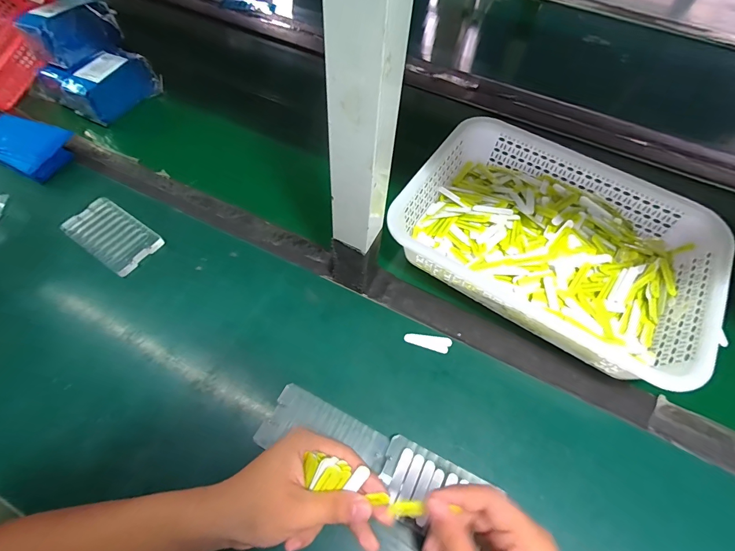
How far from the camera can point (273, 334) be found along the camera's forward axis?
0.445 m

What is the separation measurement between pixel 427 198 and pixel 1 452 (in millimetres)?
546

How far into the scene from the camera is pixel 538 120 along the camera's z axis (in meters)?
0.711

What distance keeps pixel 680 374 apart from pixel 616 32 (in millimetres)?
812

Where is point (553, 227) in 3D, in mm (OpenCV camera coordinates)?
(233, -60, 470)

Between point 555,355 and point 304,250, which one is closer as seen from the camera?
point 555,355

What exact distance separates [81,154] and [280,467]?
557mm

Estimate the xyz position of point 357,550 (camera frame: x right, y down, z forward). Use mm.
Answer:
(-9, 250, 341)

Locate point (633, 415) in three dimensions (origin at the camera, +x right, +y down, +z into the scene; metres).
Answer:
(0.287, 0.152, 0.405)

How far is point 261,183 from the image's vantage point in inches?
41.63

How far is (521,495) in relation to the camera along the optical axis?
0.368 meters

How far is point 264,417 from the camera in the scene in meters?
0.391

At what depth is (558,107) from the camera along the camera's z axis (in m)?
0.699

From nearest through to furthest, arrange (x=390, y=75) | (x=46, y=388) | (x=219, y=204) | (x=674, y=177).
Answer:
(x=390, y=75) → (x=46, y=388) → (x=219, y=204) → (x=674, y=177)

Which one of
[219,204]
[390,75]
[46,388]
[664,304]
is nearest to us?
[390,75]

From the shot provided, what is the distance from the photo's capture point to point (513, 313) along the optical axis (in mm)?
430

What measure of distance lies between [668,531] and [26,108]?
3.426 feet

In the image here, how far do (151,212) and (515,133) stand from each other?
0.525 m

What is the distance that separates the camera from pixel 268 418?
39.0 cm

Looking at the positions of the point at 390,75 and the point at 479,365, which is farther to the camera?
the point at 479,365

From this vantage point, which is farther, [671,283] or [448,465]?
[671,283]

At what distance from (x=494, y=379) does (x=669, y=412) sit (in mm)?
194

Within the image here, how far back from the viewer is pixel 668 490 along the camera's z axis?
1.231 feet
